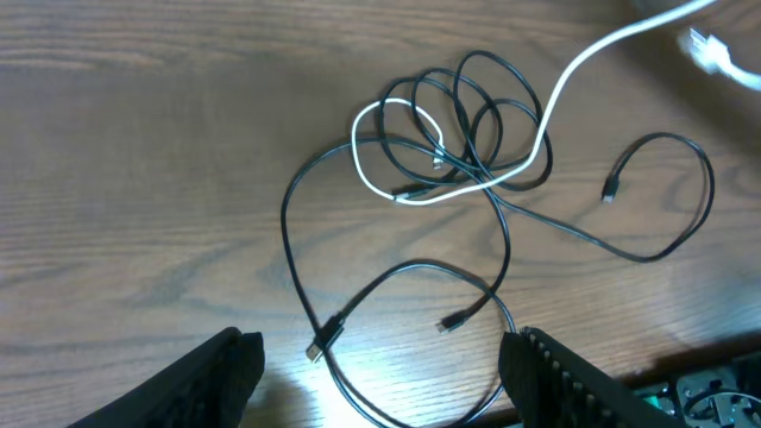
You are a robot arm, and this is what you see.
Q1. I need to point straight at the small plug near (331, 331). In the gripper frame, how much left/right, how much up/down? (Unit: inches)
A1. left by 1.9 inches, down by 7.0 inches

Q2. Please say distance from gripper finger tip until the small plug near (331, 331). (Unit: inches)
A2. 10.7 inches

